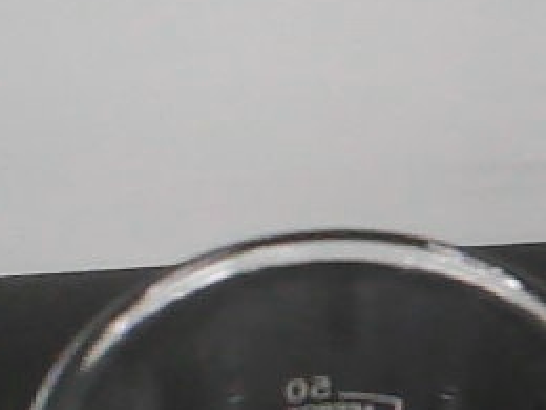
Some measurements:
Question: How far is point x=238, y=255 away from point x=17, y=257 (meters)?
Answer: About 0.759 meters.

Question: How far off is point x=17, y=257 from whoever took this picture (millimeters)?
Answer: About 857 millimeters.

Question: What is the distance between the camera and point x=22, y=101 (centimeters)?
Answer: About 80.0 centimeters.

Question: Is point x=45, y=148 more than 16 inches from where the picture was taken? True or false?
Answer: True.

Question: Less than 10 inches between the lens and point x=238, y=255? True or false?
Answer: True.

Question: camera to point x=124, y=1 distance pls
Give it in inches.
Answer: About 30.2 inches.

